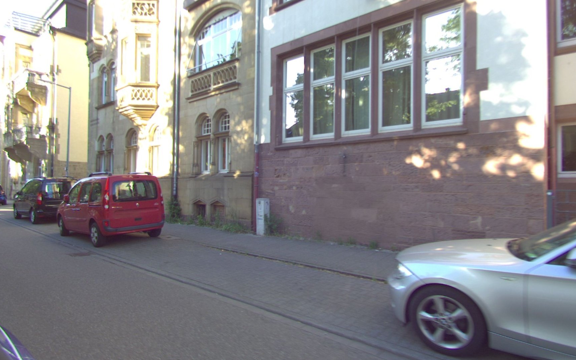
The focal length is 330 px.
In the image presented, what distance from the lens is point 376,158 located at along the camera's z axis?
758cm

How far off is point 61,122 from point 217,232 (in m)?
19.1

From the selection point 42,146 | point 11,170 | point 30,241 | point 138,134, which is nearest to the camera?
point 30,241

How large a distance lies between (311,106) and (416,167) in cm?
330

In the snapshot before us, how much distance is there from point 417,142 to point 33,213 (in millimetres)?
13865

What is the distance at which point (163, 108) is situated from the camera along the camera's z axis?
13.0 m

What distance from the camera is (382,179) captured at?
24.5 ft

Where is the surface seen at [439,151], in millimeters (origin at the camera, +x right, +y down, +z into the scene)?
(3010, -543, 6744)

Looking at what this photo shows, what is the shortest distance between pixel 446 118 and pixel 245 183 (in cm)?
570

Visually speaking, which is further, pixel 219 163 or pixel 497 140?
pixel 219 163

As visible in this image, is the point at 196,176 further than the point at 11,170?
No

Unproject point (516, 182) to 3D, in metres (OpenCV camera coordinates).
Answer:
(3.94, 0.04, 5.94)

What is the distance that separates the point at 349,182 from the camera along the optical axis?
314 inches

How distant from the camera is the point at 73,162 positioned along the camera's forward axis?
2304 cm

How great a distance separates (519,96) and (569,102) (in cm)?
182

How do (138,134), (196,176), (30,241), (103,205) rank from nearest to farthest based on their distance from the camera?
(103,205)
(30,241)
(196,176)
(138,134)

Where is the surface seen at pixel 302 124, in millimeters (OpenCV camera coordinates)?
(422, -1566, 9761)

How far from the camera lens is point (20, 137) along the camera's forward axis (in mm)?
24281

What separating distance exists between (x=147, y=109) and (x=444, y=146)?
11.1 metres

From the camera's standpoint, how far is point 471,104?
6390 mm

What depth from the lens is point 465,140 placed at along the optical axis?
6.45 metres

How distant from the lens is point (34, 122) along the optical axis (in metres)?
24.2
